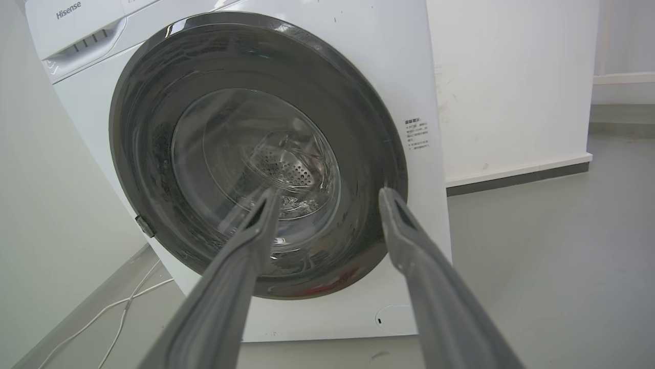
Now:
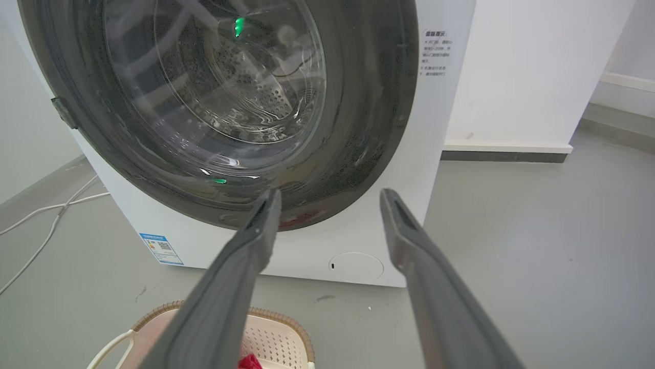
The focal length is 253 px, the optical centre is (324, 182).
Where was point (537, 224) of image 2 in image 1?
[577, 240]
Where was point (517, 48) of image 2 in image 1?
[502, 83]
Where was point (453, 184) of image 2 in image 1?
[481, 215]
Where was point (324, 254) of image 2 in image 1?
[369, 310]
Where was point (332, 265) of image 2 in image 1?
[379, 320]
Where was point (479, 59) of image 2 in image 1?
[471, 100]
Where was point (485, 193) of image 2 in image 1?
[516, 218]
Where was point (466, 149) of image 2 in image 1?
[486, 179]
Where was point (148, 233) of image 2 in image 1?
hidden
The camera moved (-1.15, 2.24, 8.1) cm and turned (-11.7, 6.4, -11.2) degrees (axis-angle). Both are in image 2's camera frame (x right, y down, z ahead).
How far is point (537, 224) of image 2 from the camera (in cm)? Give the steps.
Same point in image 1: (577, 240)
Lens distortion: too large to triangulate
Depth by eye: about 70.9 cm
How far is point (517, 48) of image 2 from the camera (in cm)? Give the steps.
Same point in image 1: (502, 83)
Lens distortion: too large to triangulate
Depth by eye: about 74.7 cm
